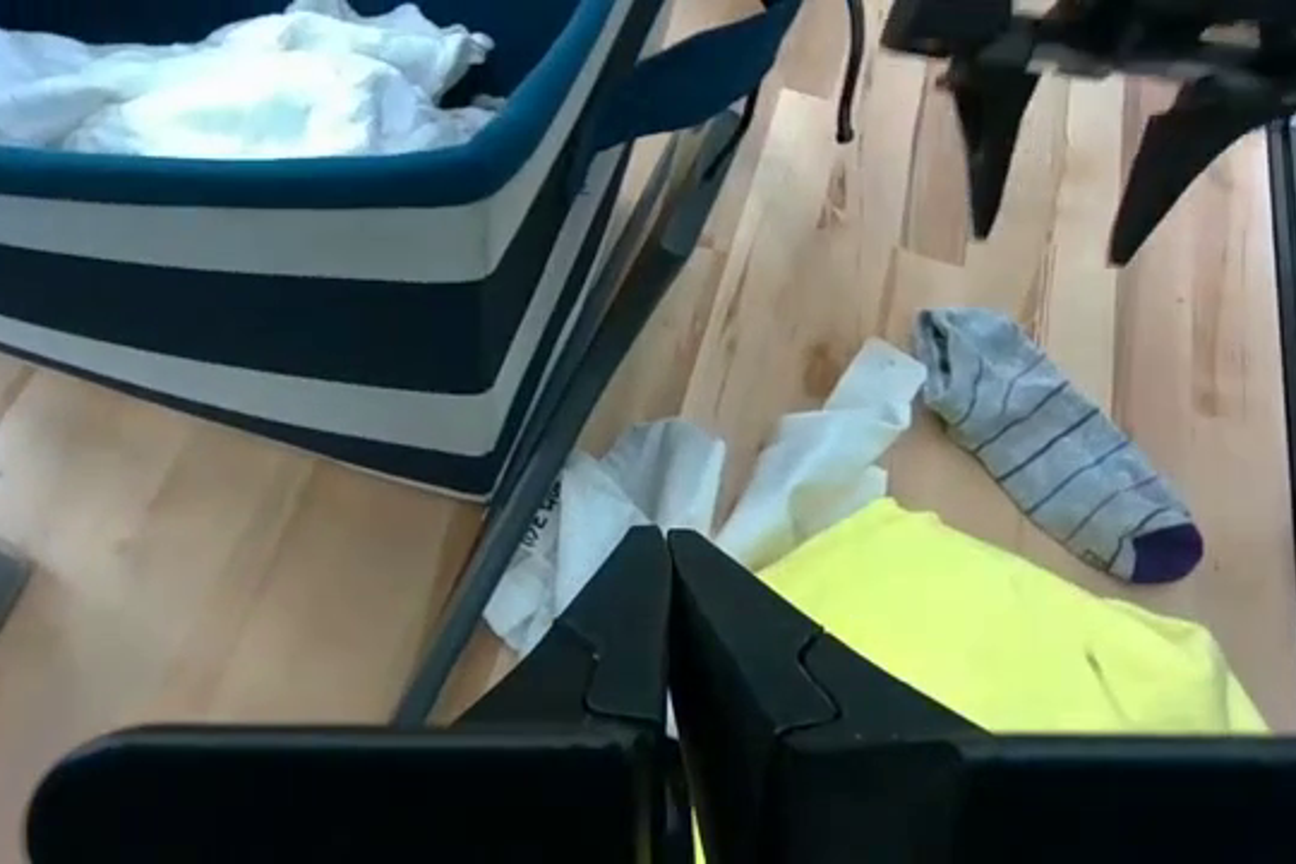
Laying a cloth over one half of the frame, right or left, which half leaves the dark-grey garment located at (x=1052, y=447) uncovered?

left

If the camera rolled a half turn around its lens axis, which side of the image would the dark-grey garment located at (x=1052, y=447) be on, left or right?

left

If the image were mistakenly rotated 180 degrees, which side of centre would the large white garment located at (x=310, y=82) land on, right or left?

right

